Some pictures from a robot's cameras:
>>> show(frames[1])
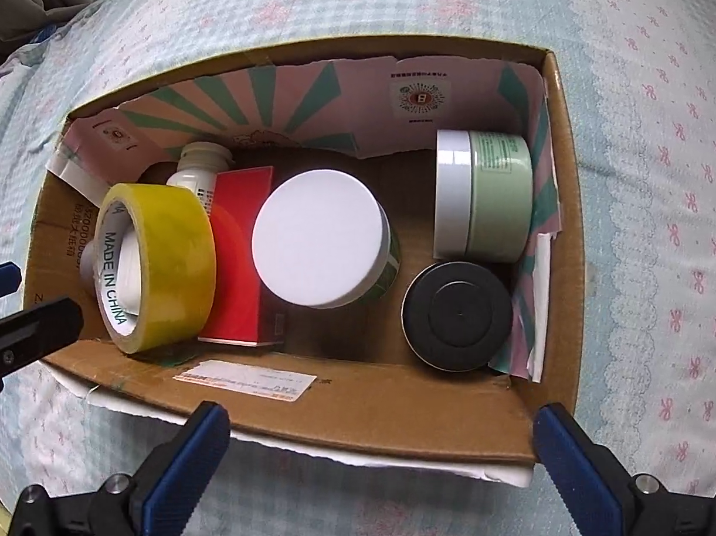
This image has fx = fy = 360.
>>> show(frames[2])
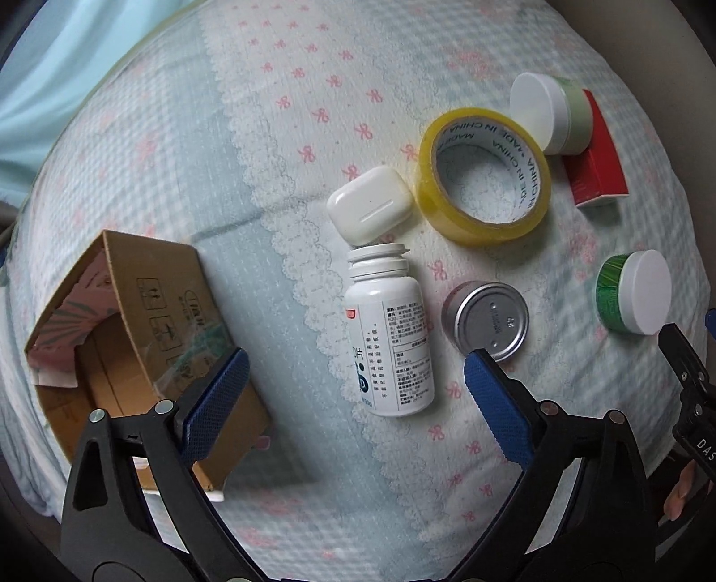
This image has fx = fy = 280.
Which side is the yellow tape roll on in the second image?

Right.

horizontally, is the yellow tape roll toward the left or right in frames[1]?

Left.

